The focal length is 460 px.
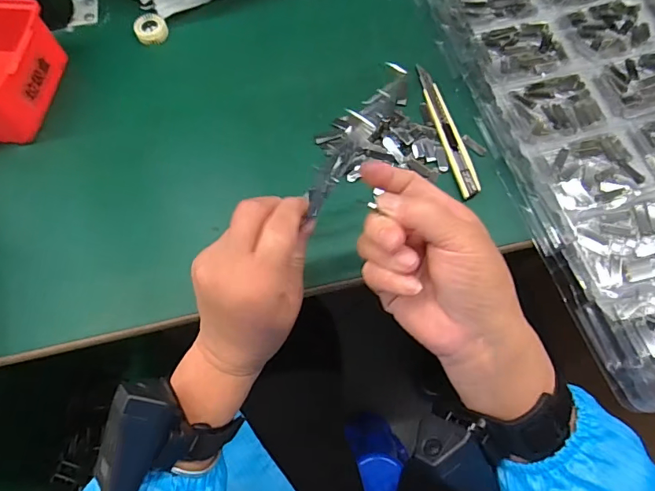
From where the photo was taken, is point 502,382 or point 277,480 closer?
point 502,382

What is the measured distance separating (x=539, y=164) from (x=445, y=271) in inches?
7.99

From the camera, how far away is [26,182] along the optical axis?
433 mm

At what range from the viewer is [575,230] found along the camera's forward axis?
1.241ft

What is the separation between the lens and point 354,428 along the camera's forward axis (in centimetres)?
63.0

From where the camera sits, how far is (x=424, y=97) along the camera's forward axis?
0.460m

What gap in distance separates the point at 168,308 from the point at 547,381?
0.290 meters

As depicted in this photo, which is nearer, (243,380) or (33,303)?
(243,380)

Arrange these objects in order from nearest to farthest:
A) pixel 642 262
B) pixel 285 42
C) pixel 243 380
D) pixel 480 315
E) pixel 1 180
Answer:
pixel 480 315, pixel 243 380, pixel 642 262, pixel 1 180, pixel 285 42

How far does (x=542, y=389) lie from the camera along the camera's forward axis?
10.89 inches

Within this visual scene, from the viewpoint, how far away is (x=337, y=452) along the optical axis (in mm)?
619

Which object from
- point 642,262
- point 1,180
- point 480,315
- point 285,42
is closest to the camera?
point 480,315

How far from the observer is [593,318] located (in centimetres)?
36.0

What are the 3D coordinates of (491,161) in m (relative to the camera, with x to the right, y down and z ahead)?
(0.155, -0.079, 0.435)

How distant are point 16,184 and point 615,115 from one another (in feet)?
1.826

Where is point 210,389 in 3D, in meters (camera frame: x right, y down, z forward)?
(-0.079, 0.098, 0.313)

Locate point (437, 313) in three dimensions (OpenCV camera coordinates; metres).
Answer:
(0.066, 0.041, 0.276)

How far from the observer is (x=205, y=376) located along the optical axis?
0.315 meters

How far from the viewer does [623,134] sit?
0.414 m

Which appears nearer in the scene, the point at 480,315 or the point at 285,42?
the point at 480,315

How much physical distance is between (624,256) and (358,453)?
1.352 feet

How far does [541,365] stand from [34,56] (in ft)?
1.622

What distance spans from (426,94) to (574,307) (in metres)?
0.242
